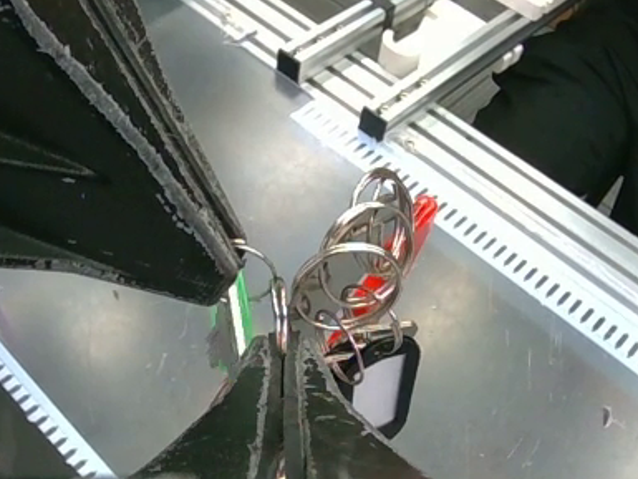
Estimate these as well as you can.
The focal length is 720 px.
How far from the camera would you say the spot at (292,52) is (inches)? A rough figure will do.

Maybe 28 inches.

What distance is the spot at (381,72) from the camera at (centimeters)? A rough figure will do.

Roughly 75 centimeters.

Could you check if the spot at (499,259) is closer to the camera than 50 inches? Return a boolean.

true

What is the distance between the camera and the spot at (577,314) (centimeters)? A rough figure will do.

Approximately 59 centimeters.

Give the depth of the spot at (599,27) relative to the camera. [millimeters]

Depth: 853 millimeters.

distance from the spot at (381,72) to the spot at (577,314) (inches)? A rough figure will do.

Roughly 13 inches.

